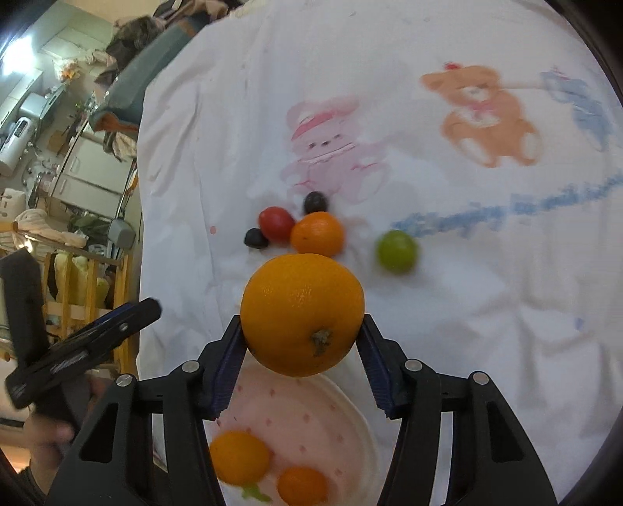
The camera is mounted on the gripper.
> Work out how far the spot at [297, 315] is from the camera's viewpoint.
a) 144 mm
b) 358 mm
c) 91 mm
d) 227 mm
c) 91 mm
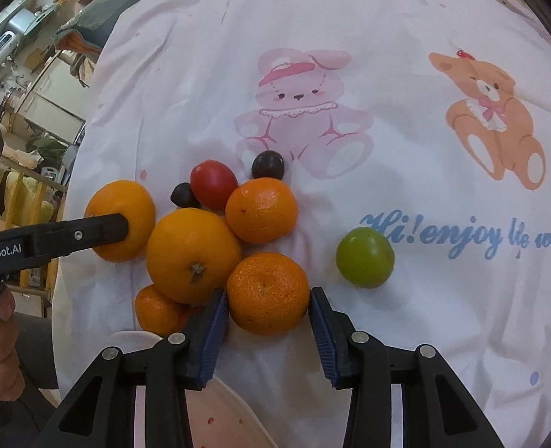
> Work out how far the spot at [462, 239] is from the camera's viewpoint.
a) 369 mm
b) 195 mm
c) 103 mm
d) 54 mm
c) 103 mm
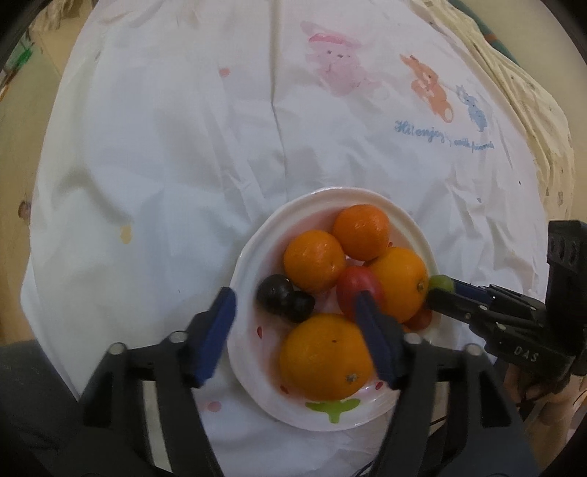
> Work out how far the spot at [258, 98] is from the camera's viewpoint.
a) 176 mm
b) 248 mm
a) 176 mm
